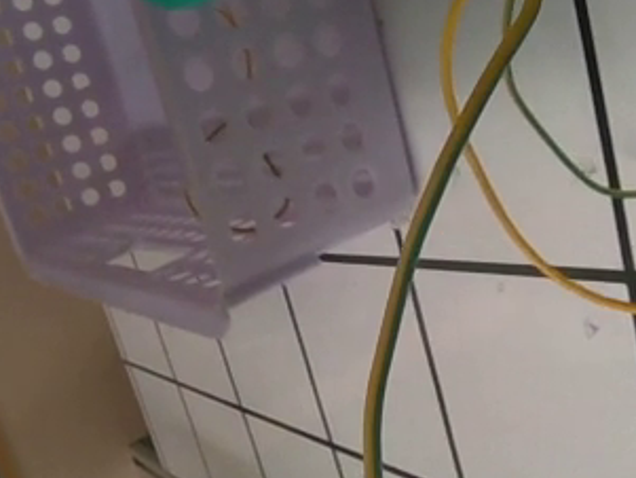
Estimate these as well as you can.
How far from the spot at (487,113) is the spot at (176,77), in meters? 0.089 m.
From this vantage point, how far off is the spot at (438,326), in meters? 0.300 m.
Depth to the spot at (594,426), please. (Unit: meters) 0.249 m.
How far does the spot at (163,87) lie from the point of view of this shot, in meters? 0.225 m.
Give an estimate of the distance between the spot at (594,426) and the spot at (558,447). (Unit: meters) 0.021 m.
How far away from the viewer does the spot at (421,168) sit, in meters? 0.280 m.
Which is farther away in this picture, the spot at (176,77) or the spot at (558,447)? The spot at (558,447).
